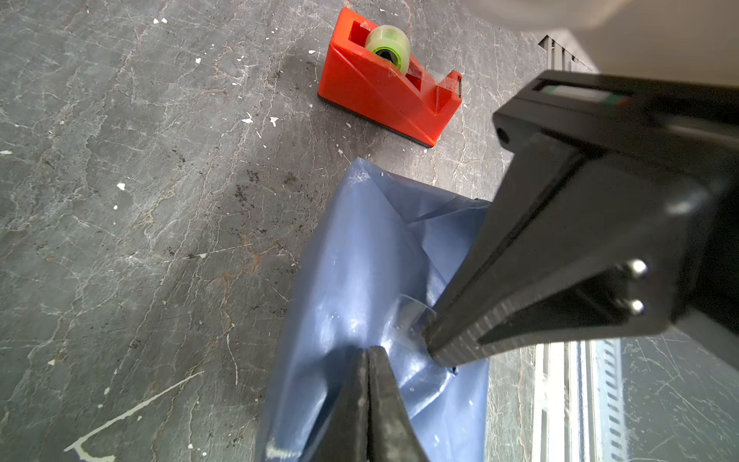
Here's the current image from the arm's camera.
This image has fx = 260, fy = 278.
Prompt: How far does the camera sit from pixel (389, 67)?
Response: about 0.251 metres

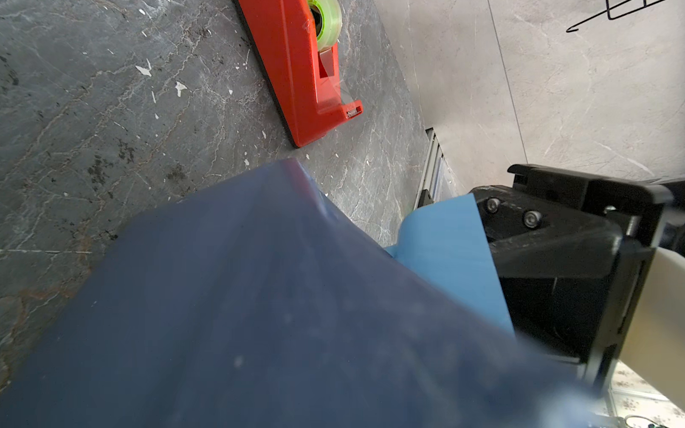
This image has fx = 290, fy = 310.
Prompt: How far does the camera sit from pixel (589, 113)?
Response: about 0.639 metres

